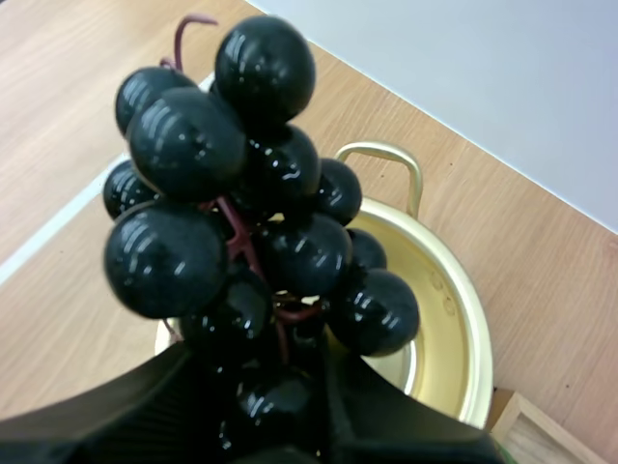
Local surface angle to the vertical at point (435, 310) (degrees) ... 54 deg
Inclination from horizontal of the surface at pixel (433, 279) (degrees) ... 49 deg
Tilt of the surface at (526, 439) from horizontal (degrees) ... 6 deg
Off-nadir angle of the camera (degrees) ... 19 deg
